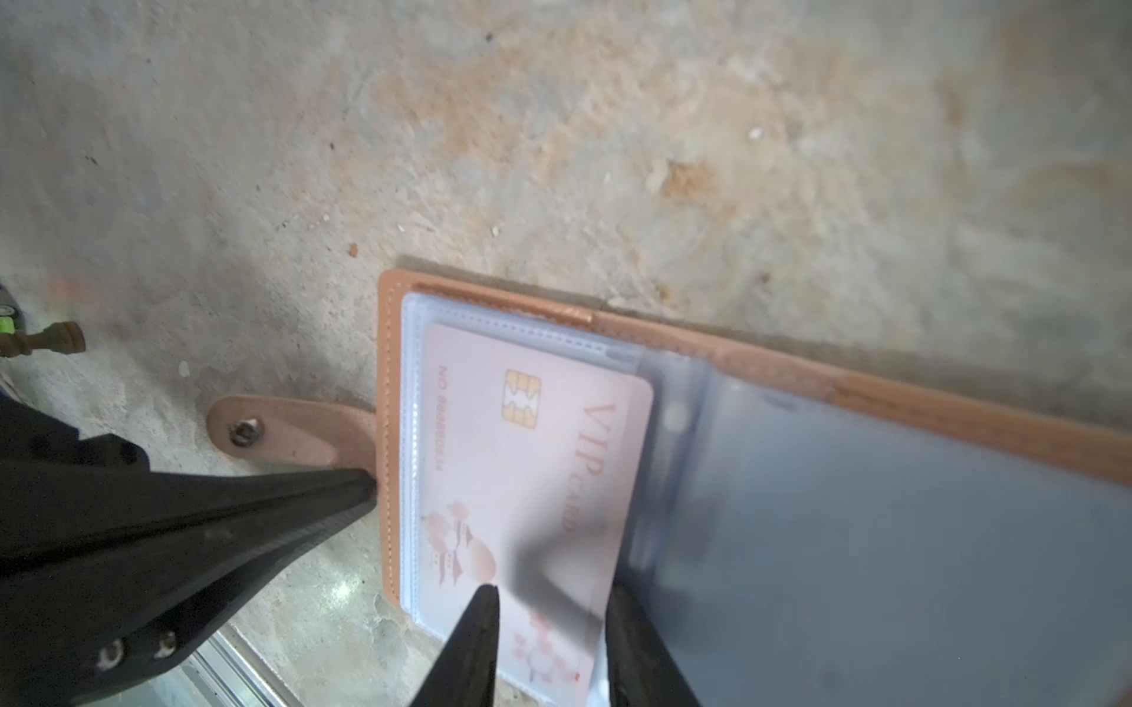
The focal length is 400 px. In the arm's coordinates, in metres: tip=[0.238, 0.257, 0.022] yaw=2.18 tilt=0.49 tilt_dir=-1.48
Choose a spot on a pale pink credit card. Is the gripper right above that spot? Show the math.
Pale pink credit card: at (532, 466)
Going straight down, the gripper lands at: (560, 585)
Error right in the image: about -0.009 m
Error up in the image: about 0.028 m
Image right, in the arm's axes = (cos(yaw), sin(yaw)) = (cos(2.18), sin(2.18)) = (-0.572, 0.820)
Image up, in the arm's axes = (-sin(yaw), cos(yaw)) = (-0.820, -0.572)
Move = error right * image right + error up * image up = -0.009 * (-0.572, 0.820) + 0.028 * (-0.820, -0.572) = (-0.018, -0.023) m
New position = tip + move = (0.238, 0.257) + (-0.018, -0.023) = (0.220, 0.234) m
Length of the move = sqrt((-0.018)^2 + (-0.023)^2) = 0.029 m
Lined up (within 0.02 m)? 0.029 >= 0.02, so no
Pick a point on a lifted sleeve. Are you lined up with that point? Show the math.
Lifted sleeve: at (859, 537)
Going straight down, the gripper lands at: (560, 585)
Error right in the image: about 0.057 m
Error up in the image: about 0.028 m
Image right, in the arm's axes = (cos(yaw), sin(yaw)) = (cos(2.18), sin(2.18)) = (-0.572, 0.820)
Image up, in the arm's axes = (-sin(yaw), cos(yaw)) = (-0.820, -0.572)
Move = error right * image right + error up * image up = 0.057 * (-0.572, 0.820) + 0.028 * (-0.820, -0.572) = (-0.056, 0.031) m
New position = tip + move = (0.238, 0.257) + (-0.056, 0.031) = (0.182, 0.288) m
Length of the move = sqrt((-0.056)^2 + 0.031^2) = 0.064 m
Lined up (within 0.02 m)? 0.064 >= 0.02, so no
